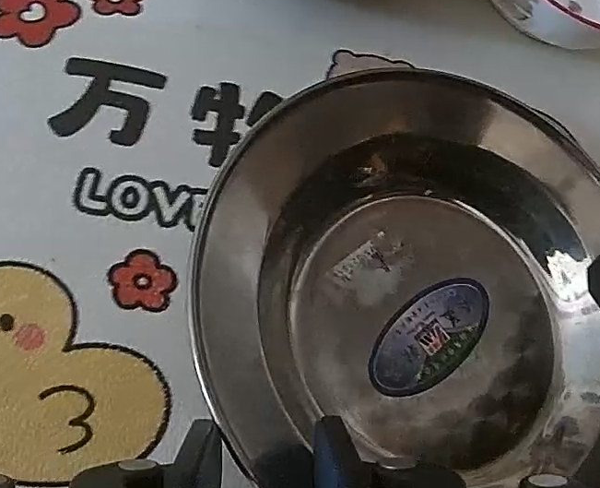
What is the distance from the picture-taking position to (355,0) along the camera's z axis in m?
0.267

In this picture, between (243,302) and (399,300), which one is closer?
(243,302)

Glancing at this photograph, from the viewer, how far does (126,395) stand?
0.181m

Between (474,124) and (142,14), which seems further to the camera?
(142,14)

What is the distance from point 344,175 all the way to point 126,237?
0.066 meters

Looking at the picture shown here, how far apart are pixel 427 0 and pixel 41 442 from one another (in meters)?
0.228

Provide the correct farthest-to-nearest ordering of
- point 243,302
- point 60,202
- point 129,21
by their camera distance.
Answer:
point 129,21 → point 60,202 → point 243,302

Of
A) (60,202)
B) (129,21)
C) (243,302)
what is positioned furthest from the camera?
(129,21)

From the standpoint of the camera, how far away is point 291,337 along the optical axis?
0.185m

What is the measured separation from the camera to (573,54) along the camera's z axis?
0.969 ft

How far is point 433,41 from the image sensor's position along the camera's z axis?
27.0 cm

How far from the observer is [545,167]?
216 millimetres

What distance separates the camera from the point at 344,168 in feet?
0.659

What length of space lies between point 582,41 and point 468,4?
0.174 ft

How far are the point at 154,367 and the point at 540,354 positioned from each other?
0.118 meters

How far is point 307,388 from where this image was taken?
0.181 meters

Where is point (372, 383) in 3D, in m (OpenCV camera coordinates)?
(0.021, 0.039, 0.190)

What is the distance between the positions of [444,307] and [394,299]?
0.055ft

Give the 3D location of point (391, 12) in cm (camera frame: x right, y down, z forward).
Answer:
(3.8, -9.5, 27.0)

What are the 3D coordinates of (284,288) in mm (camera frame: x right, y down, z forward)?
(-4, 12, 188)

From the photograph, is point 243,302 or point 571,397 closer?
point 243,302

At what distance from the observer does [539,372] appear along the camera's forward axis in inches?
8.05

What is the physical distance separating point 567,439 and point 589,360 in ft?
0.088
